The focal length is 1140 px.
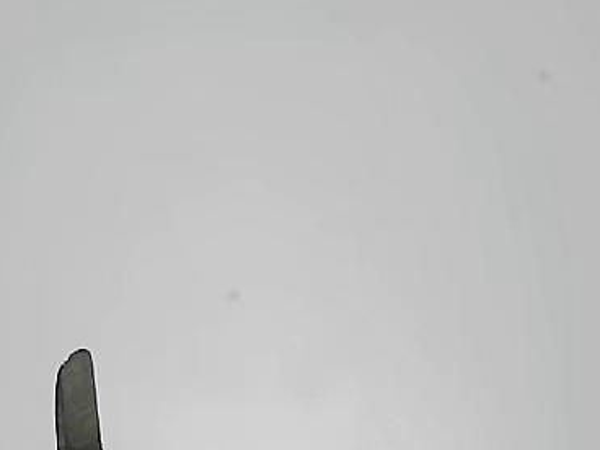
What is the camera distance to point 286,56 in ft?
1.16

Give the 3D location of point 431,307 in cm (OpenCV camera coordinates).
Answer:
(3.6, 2.3, 31.2)

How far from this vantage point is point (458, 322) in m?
0.31

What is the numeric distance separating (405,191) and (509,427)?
0.253ft

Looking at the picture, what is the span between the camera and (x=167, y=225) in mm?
323

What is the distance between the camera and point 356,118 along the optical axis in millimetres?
341

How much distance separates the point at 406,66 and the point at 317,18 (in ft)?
0.11

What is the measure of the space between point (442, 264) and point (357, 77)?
0.07 meters

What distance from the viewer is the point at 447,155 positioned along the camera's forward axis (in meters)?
0.34

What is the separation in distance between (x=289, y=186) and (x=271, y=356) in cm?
5.3

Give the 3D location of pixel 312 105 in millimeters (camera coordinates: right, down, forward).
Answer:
(4, -37, 343)

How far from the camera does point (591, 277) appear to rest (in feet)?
1.03

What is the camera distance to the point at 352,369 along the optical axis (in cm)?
30.3

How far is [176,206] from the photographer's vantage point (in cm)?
32.6

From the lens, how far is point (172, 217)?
1.065ft

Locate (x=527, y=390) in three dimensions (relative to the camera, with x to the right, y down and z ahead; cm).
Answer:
(6.2, 4.5, 30.0)

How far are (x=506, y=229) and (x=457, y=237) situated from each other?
0.049 feet

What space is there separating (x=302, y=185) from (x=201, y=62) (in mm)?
55
